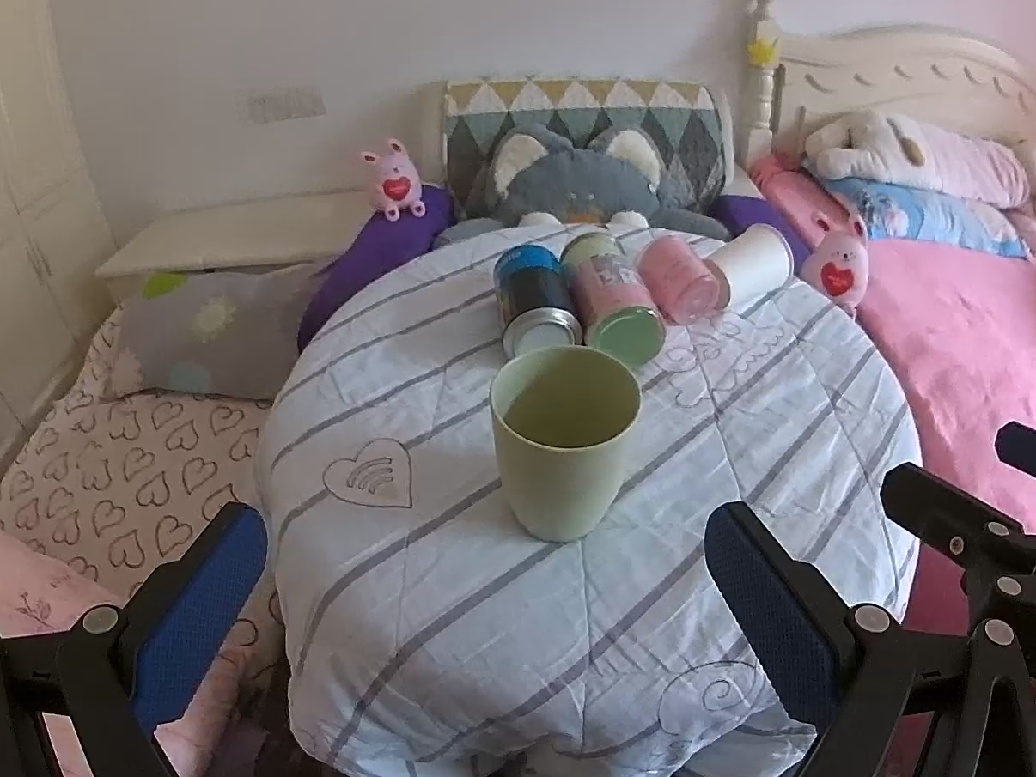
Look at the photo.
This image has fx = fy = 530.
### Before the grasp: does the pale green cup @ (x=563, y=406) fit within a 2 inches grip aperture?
no

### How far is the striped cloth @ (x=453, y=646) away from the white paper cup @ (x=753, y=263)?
42.9 centimetres

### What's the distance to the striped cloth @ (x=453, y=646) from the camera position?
26.3 centimetres

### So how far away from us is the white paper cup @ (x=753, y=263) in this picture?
46.6 centimetres

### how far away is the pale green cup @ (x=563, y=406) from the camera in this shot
30.4 centimetres

